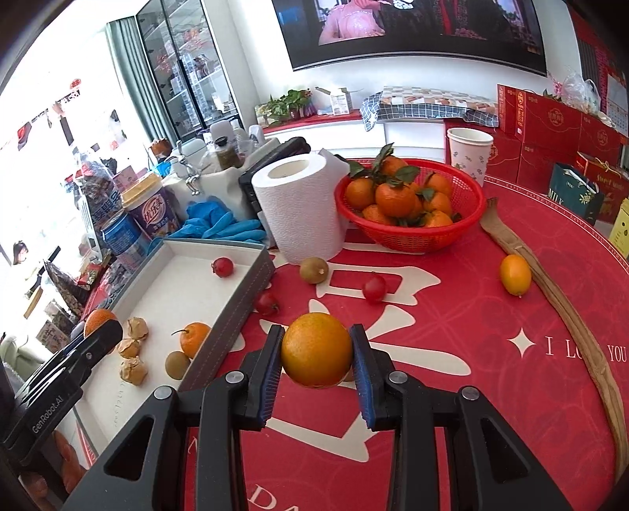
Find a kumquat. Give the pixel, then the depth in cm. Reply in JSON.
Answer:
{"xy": [515, 274], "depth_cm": 15.9}

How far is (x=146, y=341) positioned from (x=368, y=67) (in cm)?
187.9

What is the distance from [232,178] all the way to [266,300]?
0.559 feet

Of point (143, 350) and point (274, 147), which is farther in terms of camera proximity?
point (274, 147)

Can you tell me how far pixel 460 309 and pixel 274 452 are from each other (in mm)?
188

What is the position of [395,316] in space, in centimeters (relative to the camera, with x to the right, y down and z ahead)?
(6.7, 4.0, 19.5)

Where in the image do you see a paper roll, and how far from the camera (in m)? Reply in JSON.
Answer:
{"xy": [298, 208], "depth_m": 0.215}

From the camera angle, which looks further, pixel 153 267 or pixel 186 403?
pixel 153 267

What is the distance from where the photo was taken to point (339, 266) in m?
0.252

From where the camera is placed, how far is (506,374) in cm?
13.0

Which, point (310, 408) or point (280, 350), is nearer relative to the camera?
point (280, 350)

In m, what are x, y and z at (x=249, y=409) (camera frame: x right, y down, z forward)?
(-0.021, 0.044, 0.065)

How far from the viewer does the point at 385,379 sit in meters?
0.077

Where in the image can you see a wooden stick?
[550, 295]

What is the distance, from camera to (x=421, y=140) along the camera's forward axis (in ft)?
4.187

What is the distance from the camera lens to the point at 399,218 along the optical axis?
0.236 meters

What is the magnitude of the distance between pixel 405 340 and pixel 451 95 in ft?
5.324

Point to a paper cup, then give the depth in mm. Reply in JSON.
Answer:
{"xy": [469, 153], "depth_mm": 259}

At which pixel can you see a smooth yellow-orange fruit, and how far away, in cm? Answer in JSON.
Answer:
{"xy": [316, 358], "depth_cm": 9.2}

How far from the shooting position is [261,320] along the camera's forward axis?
22.5 centimetres

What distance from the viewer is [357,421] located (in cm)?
14.3

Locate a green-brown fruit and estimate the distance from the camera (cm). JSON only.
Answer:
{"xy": [313, 269], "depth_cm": 22.7}

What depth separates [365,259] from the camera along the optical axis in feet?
0.822
